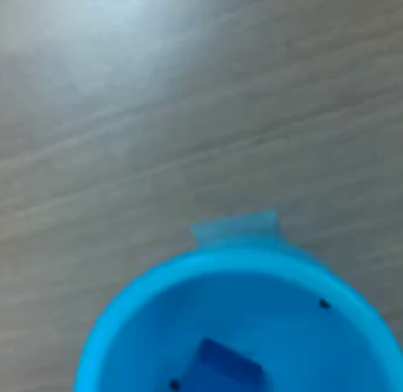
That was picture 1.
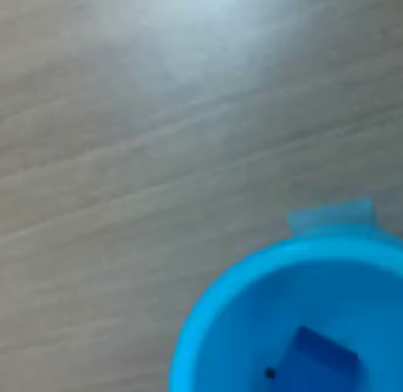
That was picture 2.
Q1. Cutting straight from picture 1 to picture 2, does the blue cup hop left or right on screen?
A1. right

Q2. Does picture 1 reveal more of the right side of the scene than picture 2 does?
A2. yes

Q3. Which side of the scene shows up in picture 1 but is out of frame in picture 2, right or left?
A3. right

